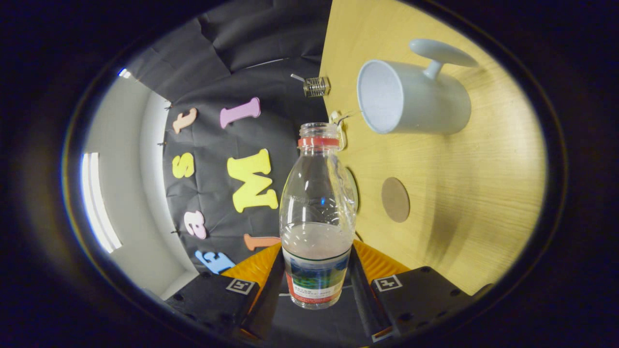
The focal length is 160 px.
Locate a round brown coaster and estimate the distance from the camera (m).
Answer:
(395, 198), 0.268 m

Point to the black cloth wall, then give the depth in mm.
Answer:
[217, 159], 843 mm

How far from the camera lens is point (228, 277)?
66mm

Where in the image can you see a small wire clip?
[316,87]

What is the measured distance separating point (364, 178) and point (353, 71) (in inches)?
13.75

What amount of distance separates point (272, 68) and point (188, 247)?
5.653 feet

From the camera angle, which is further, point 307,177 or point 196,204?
point 196,204

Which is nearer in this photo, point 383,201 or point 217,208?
point 383,201

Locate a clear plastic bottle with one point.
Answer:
(316,213)

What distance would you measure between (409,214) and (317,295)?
8.25 inches

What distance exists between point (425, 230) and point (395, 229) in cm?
9.7

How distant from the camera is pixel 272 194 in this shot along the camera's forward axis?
0.809 meters

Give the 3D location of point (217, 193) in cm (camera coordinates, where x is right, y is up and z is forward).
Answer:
(-59.8, -9.6, 85.2)

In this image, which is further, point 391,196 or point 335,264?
point 391,196

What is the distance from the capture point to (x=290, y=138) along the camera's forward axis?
792 millimetres

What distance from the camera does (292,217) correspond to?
0.103m

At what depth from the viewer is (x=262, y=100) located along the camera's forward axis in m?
0.799

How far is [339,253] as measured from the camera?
102mm

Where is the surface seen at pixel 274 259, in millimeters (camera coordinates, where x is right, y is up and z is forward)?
(-30, -70, 105)

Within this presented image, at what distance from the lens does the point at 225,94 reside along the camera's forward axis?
0.813 metres

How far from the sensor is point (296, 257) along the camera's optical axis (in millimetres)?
100

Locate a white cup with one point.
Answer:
(411, 99)

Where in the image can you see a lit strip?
(96, 203)
